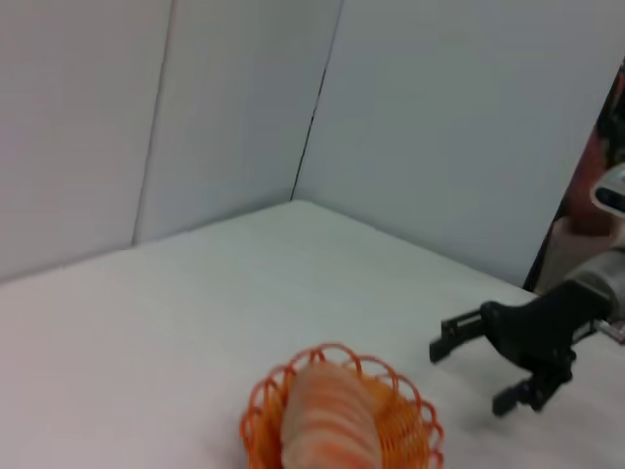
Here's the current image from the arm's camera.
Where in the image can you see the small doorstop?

I can't answer that: there isn't a small doorstop in the photo.

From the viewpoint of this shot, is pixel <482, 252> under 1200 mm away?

Yes.

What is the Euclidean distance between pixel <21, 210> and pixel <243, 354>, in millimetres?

About 213 mm.

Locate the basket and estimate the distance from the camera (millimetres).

<411, 417>, 428 mm

